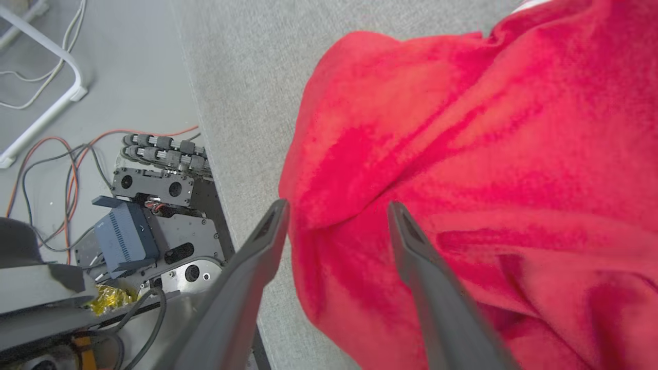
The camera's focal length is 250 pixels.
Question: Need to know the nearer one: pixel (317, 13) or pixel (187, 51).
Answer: Pixel (317, 13) is closest.

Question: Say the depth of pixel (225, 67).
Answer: I'd estimate 182 millimeters.

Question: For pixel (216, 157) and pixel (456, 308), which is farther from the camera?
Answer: Pixel (216, 157) sits farther back.

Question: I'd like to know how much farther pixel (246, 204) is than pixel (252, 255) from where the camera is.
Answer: Close to 89 millimeters.

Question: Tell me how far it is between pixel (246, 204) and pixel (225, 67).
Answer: It comes to 102 millimeters.

